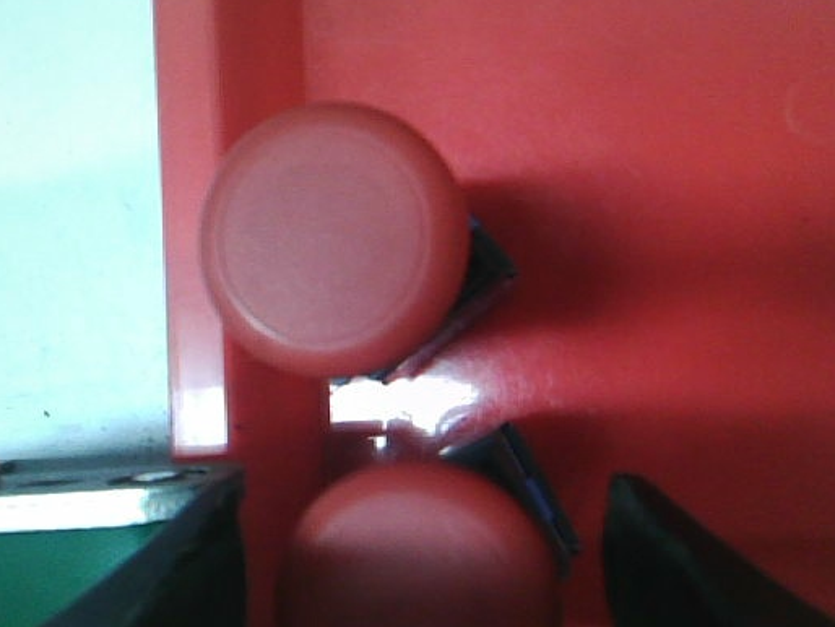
Using a camera-centered coordinate system with x forward, y left, z up, where is the red button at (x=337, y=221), in centimeters? Answer: 11.0, 1.1, 1.4
